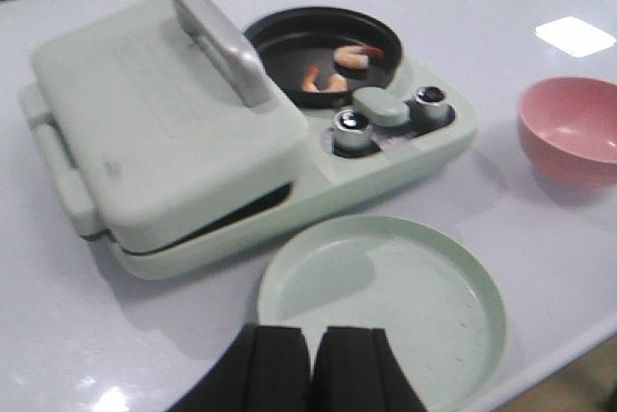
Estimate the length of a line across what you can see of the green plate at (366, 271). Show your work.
Real size ≈ 18.6 cm
Opposite edges: (284, 246), (501, 356)
Apparent size = √((501 − 284)² + (356 − 246)²) = 243 px
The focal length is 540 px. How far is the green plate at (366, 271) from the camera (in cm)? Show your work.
Distance from the camera = focal length × real size ÷ apparent size = 540 × 18.6 ÷ 243 = 41.3 cm
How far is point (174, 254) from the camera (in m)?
0.40
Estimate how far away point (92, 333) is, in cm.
41.8
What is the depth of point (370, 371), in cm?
9.8
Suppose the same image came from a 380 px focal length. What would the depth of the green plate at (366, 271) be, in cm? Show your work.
Distance from the camera = focal length × real size ÷ apparent size = 380 × 18.6 ÷ 243 = 29.1 cm
